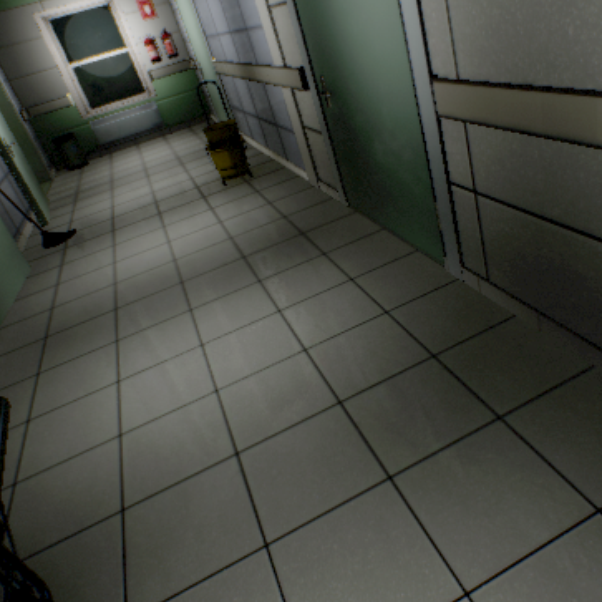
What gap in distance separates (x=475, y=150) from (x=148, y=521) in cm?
210

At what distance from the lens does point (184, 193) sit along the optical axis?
6.25 m

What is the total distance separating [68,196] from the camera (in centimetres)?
781

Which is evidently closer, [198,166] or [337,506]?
[337,506]

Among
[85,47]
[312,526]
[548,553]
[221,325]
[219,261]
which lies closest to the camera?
[548,553]

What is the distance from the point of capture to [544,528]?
5.45ft

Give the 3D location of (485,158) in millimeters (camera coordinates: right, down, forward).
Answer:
(832, -645, 2294)

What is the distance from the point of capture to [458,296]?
2865 mm

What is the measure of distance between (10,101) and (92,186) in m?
2.16

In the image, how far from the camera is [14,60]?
9.04 metres

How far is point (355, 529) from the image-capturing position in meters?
1.88

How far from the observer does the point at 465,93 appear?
215 cm

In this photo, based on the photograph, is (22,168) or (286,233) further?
(22,168)

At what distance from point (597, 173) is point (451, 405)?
107 cm

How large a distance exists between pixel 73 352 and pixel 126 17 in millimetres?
7829

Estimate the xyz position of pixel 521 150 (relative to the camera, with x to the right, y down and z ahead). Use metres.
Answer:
(0.89, -0.61, 2.03)

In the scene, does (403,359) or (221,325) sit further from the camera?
(221,325)

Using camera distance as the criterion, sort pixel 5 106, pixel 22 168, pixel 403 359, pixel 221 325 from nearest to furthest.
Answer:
pixel 403 359 → pixel 221 325 → pixel 22 168 → pixel 5 106

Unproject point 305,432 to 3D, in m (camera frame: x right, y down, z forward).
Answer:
(0.03, 0.56, 2.35)

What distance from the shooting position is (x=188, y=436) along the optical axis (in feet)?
8.42

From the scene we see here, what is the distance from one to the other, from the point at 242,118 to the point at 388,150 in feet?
15.3

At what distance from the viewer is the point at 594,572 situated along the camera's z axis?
1.51 m

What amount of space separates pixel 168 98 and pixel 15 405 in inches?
316
